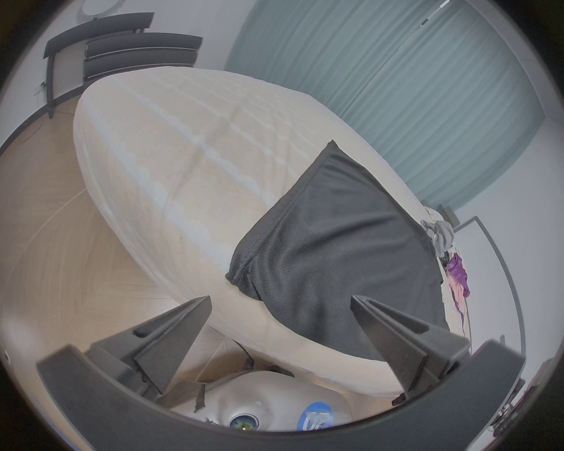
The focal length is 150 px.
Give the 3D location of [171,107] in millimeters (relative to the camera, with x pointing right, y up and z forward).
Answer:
(-162, 176, 160)

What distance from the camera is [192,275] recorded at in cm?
11.7

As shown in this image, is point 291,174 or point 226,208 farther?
point 291,174

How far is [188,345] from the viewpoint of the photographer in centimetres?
6.3

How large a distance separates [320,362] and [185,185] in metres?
0.222

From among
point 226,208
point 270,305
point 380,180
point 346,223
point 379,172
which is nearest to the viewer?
point 270,305

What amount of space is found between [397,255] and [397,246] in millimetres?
30

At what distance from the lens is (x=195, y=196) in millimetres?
124

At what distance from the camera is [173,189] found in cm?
11.7

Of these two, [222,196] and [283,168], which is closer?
[222,196]

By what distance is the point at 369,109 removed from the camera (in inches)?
44.18

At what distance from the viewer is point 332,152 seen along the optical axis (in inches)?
13.04

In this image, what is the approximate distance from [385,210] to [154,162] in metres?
0.432

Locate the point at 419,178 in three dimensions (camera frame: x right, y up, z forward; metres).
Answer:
(1.492, 0.508, 1.262)

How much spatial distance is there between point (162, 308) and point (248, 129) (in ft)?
1.719

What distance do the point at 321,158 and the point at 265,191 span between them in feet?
0.573

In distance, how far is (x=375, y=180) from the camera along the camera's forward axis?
15.38 inches

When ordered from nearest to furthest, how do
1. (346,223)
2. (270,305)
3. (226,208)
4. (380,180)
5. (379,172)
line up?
1. (270,305)
2. (226,208)
3. (346,223)
4. (380,180)
5. (379,172)

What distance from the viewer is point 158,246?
116 millimetres

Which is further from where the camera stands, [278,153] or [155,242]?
[278,153]

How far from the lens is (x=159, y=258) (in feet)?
0.406

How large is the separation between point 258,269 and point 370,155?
861 millimetres

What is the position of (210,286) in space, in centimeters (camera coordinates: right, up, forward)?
(-5.9, -5.1, 11.6)
